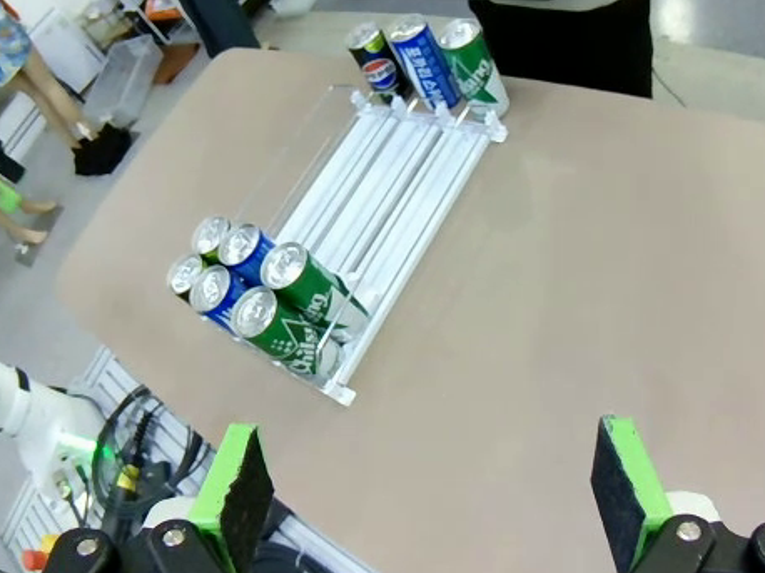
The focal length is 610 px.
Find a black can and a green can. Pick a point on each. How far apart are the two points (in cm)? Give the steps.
Black can: pixel (366, 42), depth ≈ 76.2 cm
Green can: pixel (466, 52), depth ≈ 67.3 cm
Difference in the image plane ≈ 13.4 cm
Depth difference = 76.2 - 67.3 = 8.9 cm
Straight-line distance = sqrt(difference in the image plane^2 + depth difference^2) = sqrt(13.4^2 + 8.9^2) = 16.1 cm
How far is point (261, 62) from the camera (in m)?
1.07
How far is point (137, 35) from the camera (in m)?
3.39
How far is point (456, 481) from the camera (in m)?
0.54
